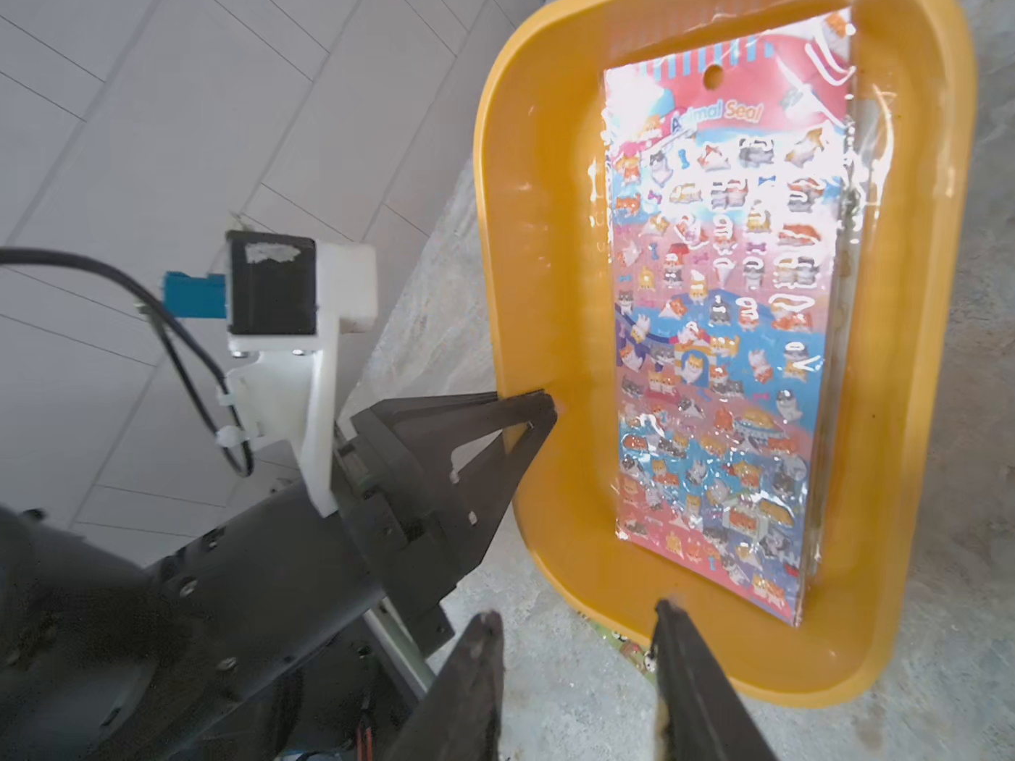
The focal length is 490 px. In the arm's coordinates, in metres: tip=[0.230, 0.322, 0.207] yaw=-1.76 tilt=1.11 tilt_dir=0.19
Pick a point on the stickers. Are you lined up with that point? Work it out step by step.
Stickers: pixel (721, 345)
Where the gripper would land if lowered vertically: (789, 643)
Error right in the image ≈ 0.008 m (measured parallel to the ground, though from here the point appears left of the landing spot)
Error up in the image ≈ 0.099 m
Image right, in the arm's axes = (cos(yaw), sin(yaw)) = (cos(-1.76), sin(-1.76)) = (-0.188, -0.982)
Image up, in the arm's axes = (-sin(yaw), cos(yaw)) = (0.982, -0.188)
Move = error right * image right + error up * image up = 0.008 * (-0.188, -0.982) + 0.099 * (0.982, -0.188) = (0.096, -0.026) m
Target = tip + move = (0.230, 0.322) + (0.096, -0.026) = (0.326, 0.296) m
Length of the move = sqrt(0.096^2 + (-0.026)^2) = 0.099 m
Lined up (within 0.02 m)? 0.099 >= 0.02, so no
